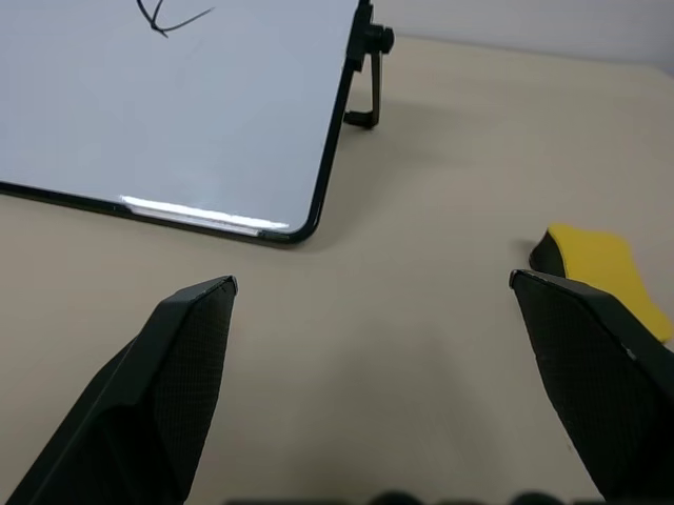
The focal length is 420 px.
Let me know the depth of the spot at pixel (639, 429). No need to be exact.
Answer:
The spot at pixel (639, 429) sits about 6 centimetres away.
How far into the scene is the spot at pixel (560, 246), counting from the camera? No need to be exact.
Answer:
That's 19 centimetres.
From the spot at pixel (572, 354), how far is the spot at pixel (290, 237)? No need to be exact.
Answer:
About 14 centimetres, straight-line.
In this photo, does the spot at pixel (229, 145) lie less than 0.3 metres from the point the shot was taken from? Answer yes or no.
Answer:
Yes
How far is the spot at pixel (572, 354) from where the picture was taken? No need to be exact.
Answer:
Depth: 8 centimetres.
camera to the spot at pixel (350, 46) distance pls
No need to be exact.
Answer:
21 centimetres.
